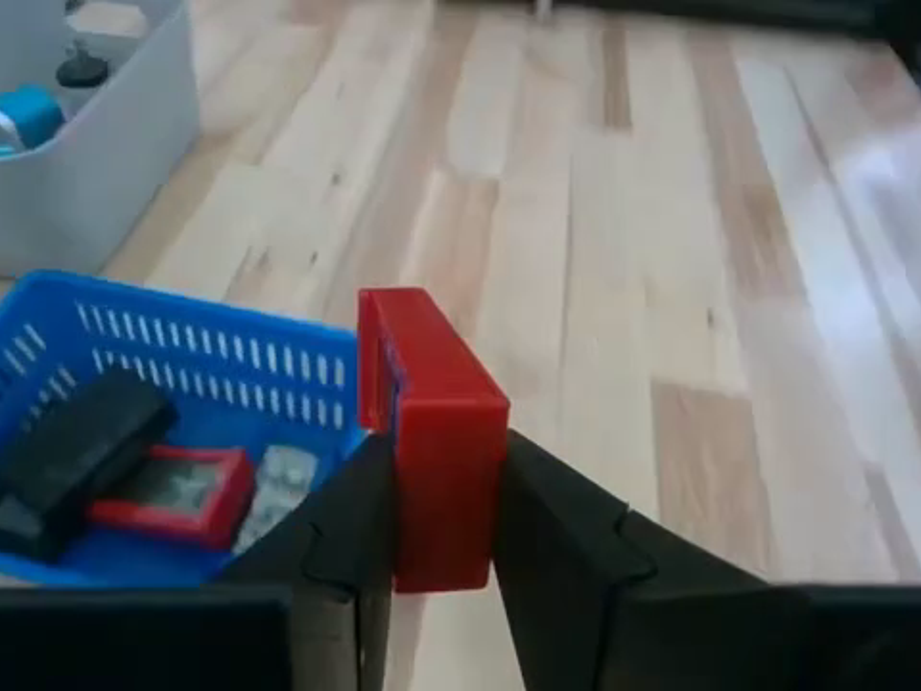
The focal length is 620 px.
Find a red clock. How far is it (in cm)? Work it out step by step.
Position in the image: (181, 500)
Edges: (162, 537), (181, 447)
Apparent span = √((181 - 162)² + (537 - 447)²) = 92 px
Physical span ≈ 3.5 cm
Distance = focal length × physical span / apparent span = 620 × 3.5 / 92 = 23.6 cm
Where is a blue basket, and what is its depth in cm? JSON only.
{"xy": [258, 371], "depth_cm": 25.3}
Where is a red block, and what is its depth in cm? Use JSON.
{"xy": [428, 386], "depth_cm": 9.4}
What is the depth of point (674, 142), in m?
0.44
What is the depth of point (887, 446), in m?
0.28
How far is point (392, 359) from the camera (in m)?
0.11
